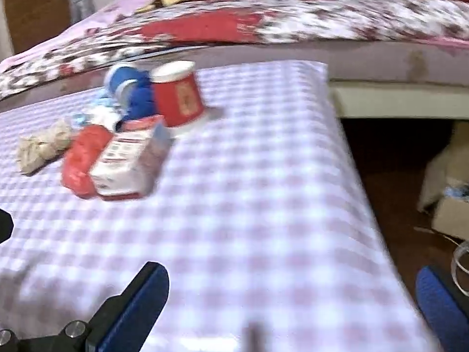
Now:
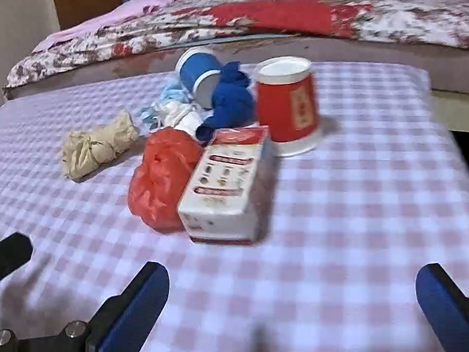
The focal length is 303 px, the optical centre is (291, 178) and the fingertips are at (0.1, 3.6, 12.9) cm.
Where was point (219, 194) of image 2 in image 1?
[119, 162]
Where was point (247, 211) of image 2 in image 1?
[135, 170]
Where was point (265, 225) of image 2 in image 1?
[154, 184]
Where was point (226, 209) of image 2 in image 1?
[121, 169]
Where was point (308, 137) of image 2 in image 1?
[195, 122]
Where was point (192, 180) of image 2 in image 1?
[102, 155]
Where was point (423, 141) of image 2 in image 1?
[294, 118]
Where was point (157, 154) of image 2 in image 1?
[80, 141]
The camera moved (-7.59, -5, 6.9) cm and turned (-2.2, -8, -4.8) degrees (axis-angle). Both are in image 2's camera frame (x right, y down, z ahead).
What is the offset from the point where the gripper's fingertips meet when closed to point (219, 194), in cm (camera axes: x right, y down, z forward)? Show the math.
Same point in image 1: (119, 162)
Lens distortion: too large to triangulate
Estimated depth ≈ 20.8 cm
Right of the camera = (x − centre x) × depth / focal length = (219 − 291) × 20.8 / 303 = -4.9 cm
Down from the camera = (y − centre y) × depth / focal length = (194 − 178) × 20.8 / 303 = 1.1 cm
From the fingertips = (right, down, depth) − fingertips = (-4.9, 1.1, 20.8) − (0.1, 3.6, 12.9) = (-5.0, -2.5, 7.9) cm
If I closed now, would that point be between the fingertips? no
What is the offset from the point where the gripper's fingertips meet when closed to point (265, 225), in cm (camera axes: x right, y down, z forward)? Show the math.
Same point in image 1: (154, 184)
Lens distortion: too large to triangulate
Estimated depth ≈ 22.6 cm
Right of the camera = (x − centre x) × depth / focal length = (265 − 291) × 22.6 / 303 = -1.9 cm
Down from the camera = (y − centre y) × depth / focal length = (225 − 178) × 22.6 / 303 = 3.5 cm
From the fingertips = (right, down, depth) − fingertips = (-1.9, 3.5, 22.6) − (0.1, 3.6, 12.9) = (-2.0, -0.1, 9.7) cm
If I closed now, would that point be between the fingertips? no
